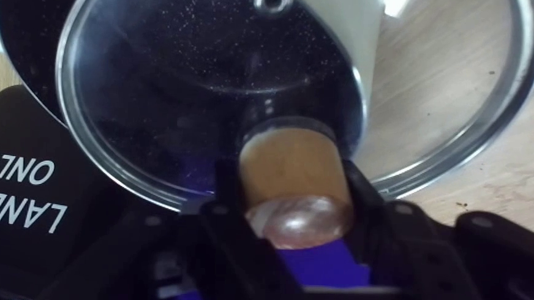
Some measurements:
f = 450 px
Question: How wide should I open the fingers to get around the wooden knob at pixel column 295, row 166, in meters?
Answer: About 0.034 meters across.

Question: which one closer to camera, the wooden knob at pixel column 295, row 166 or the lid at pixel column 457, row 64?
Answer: The wooden knob is nearer the lens.

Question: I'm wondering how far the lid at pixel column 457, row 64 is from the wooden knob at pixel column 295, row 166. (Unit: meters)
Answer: About 0.139 meters apart.

